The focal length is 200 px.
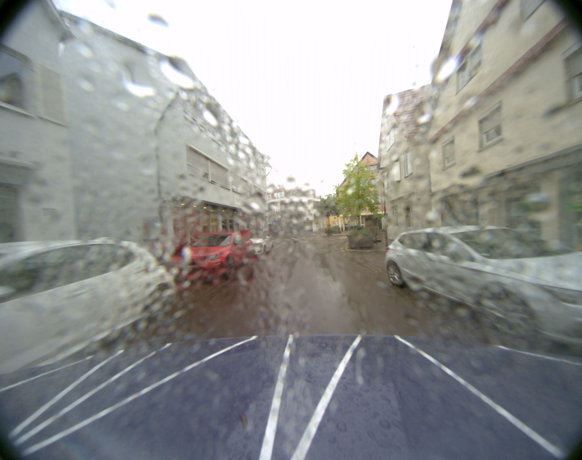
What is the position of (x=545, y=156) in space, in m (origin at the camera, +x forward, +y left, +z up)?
(5.36, -6.66, 1.99)

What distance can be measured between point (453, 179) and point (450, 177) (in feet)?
0.82

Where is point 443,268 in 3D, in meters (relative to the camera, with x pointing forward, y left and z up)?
(3.59, -2.67, -0.63)

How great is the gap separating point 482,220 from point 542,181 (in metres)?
2.60

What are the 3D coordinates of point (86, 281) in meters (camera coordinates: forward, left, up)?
(2.63, 2.64, -0.63)

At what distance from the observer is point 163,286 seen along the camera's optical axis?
147 inches

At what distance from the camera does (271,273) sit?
7.90 m

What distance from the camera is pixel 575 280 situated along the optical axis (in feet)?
8.09

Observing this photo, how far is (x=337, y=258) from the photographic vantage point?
11149 millimetres

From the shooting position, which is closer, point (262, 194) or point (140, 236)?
point (140, 236)

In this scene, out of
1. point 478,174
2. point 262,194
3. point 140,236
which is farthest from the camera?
point 262,194

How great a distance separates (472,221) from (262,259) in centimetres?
1040

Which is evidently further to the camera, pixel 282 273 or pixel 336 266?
pixel 336 266

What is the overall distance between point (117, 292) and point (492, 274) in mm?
5271

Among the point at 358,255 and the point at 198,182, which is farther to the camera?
the point at 358,255

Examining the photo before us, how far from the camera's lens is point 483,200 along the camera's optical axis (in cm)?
769

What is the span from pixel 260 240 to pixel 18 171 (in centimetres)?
861

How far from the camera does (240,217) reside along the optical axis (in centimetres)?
1832

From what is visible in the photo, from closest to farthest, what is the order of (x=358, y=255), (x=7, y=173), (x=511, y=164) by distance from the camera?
(x=7, y=173) < (x=511, y=164) < (x=358, y=255)

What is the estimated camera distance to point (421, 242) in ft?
14.3

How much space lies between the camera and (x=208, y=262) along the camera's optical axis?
599 cm

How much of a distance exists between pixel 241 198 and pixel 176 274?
440 inches

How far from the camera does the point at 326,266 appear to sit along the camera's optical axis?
9051 millimetres
